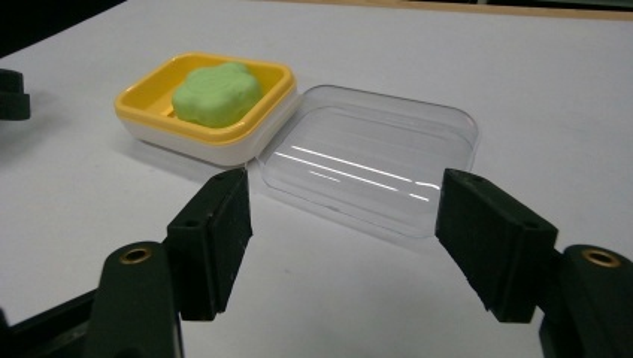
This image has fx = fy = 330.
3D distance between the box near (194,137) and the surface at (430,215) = 15.7 centimetres
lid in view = true
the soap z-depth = 22.3 centimetres
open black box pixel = can't see any open black box
